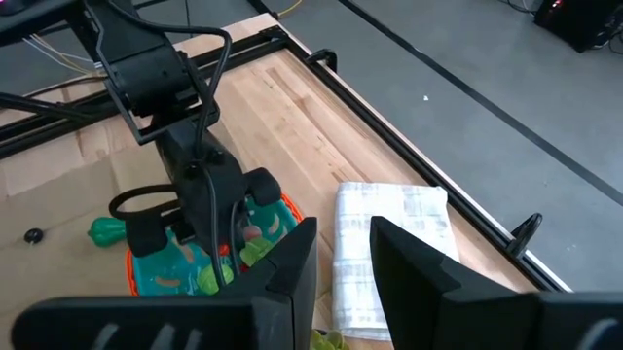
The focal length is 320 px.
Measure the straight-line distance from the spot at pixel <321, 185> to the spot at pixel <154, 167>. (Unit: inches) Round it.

13 inches

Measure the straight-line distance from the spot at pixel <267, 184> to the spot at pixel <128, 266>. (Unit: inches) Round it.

9 inches

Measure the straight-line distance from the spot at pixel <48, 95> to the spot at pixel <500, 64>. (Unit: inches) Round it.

104 inches

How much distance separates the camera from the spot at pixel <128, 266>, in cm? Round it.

42 centimetres

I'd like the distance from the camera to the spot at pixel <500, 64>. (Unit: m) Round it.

2.34 metres

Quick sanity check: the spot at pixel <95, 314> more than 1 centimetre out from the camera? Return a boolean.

true

